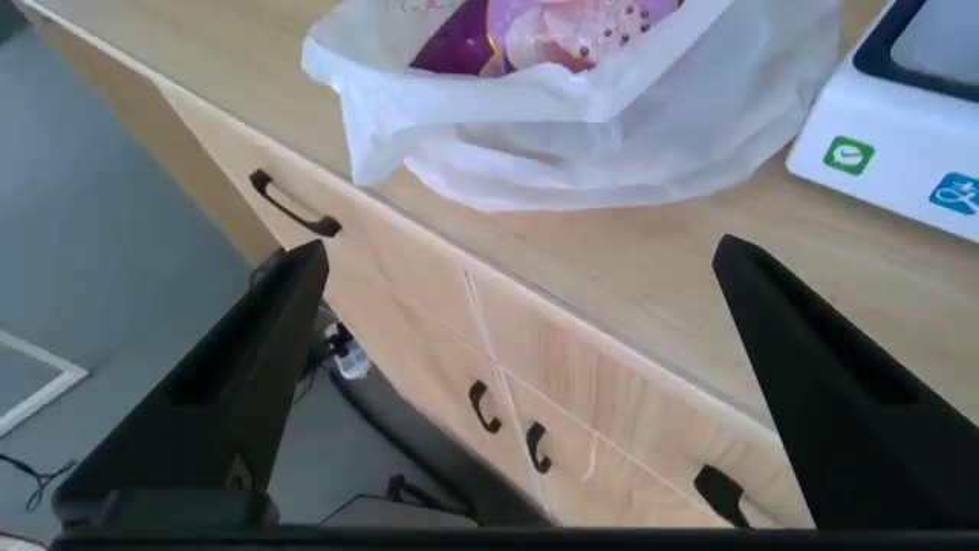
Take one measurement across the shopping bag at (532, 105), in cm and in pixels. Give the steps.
Physical span ≈ 21.9 cm
Edges: (341, 105), (809, 105)
Span in pixels = 809 - 341 = 468 px
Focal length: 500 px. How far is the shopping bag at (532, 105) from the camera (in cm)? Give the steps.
Depth = focal length · physical span / span in pixels = 500 · 21.9 / 468 = 23.4 cm
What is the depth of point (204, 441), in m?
0.068
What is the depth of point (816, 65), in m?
0.225
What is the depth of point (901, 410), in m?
0.073
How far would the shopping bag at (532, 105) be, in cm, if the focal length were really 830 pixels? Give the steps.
Depth = focal length · physical span / span in pixels = 830 · 21.9 / 468 = 38.8 cm
